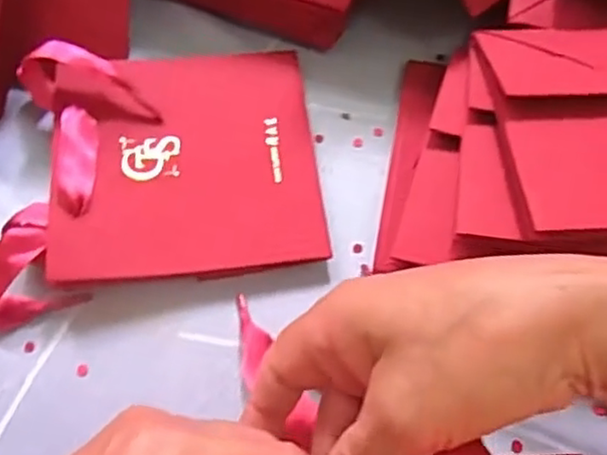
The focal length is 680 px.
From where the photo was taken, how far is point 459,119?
0.337 m

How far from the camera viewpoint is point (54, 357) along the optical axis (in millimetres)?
324

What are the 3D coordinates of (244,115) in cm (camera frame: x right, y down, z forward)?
(-3.3, -6.3, 37.7)

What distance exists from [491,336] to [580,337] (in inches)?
1.00

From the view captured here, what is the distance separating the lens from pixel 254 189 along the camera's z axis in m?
0.358

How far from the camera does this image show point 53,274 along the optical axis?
32.0cm

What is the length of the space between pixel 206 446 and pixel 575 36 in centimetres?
28.9

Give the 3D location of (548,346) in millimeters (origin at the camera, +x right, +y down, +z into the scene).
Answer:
(71, 34, 196)

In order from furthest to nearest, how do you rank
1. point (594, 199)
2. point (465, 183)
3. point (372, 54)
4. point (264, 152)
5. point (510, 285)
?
point (372, 54) > point (264, 152) > point (465, 183) > point (594, 199) > point (510, 285)

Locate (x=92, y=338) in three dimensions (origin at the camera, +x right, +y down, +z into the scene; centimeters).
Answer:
(-10.3, 5.4, 32.9)

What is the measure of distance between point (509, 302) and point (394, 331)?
0.037 meters

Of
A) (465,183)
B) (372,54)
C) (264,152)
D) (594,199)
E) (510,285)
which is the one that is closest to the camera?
(510,285)

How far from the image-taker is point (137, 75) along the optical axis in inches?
14.88

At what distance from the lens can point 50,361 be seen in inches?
12.75

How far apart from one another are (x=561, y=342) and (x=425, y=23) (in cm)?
26.7

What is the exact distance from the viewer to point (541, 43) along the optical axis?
35.1 cm

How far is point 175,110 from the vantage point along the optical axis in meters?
0.376

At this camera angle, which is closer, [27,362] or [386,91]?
[27,362]

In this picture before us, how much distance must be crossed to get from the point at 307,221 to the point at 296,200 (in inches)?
0.55

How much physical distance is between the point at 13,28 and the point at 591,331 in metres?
0.345

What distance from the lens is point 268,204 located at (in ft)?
1.158

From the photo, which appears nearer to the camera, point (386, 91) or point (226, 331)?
point (226, 331)

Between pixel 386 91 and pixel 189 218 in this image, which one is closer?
pixel 189 218
